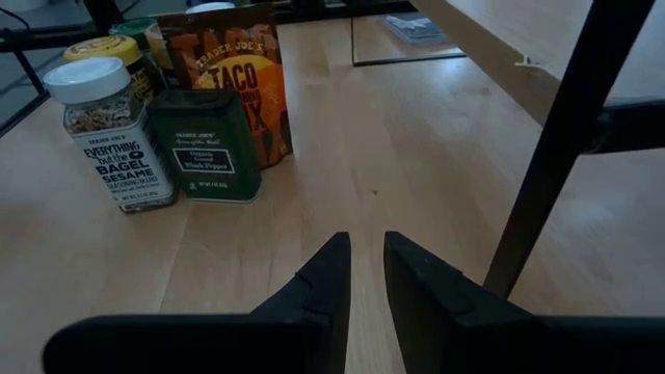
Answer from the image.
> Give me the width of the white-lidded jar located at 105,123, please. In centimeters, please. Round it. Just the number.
5
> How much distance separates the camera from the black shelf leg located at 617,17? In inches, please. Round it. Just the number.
2
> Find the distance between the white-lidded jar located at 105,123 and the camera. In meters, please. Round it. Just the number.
0.22
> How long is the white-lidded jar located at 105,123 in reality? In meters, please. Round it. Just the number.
0.11
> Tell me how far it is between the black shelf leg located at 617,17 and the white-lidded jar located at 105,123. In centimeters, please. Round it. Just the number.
25
